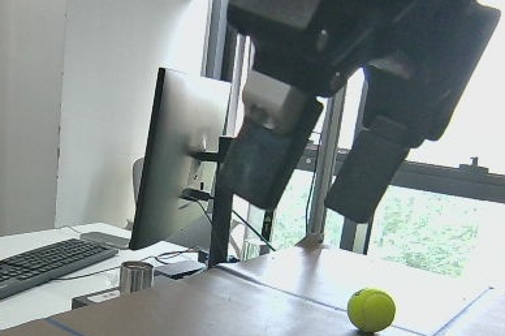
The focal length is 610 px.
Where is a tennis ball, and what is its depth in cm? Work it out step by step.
Position in the image: (370, 309)
Edges: (348, 310), (395, 310)
Size in the image = 395 - 348 = 47 px
Real size ≈ 6.5 cm
Depth = focal length · real size / size in the image = 610 · 6.5 / 47 = 84.4 cm
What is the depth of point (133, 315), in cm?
86.6
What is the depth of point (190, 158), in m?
1.225
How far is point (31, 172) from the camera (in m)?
2.494
